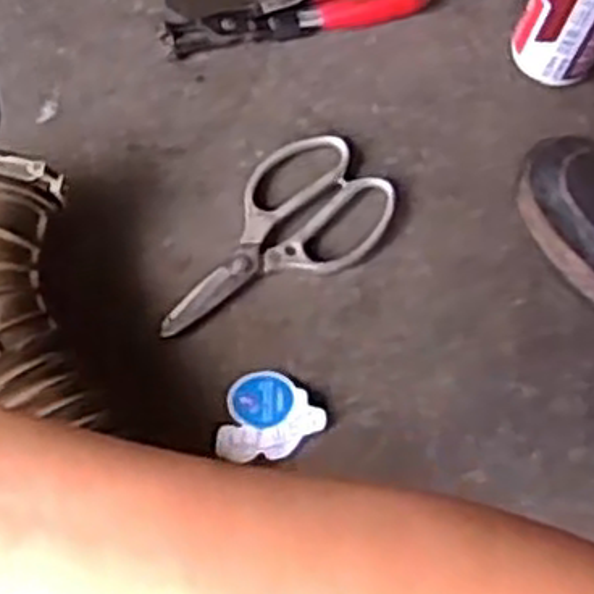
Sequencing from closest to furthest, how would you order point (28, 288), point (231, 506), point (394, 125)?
1. point (231, 506)
2. point (28, 288)
3. point (394, 125)

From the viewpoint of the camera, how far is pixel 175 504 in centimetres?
33.1

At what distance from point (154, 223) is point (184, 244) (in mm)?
26

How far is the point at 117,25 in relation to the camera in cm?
79.8

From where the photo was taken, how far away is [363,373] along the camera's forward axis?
71.8cm

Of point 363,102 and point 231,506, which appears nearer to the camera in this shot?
point 231,506

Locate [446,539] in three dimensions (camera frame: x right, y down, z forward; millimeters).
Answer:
(45, 74, 351)

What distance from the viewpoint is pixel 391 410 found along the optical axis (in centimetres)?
71.1

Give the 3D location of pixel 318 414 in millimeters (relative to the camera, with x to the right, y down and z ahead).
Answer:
(13, 72, 698)

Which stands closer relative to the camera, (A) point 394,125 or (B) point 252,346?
(B) point 252,346

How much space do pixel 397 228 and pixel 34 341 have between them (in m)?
0.272

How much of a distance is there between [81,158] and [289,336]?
19.3 cm

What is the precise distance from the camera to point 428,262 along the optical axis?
0.754 meters

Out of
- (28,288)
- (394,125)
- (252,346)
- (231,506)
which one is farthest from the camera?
(394,125)

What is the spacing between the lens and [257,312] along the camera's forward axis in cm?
71.8

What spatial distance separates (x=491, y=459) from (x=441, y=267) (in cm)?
13.1

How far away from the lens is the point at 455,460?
706mm

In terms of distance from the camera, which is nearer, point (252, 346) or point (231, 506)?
point (231, 506)

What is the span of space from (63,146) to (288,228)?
17.0 cm

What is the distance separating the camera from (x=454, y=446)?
2.325 ft

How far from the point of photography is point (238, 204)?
2.456 feet

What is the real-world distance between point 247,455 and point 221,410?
3.4 centimetres

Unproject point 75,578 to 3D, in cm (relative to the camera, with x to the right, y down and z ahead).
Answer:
(-6.3, 7.9, 31.4)
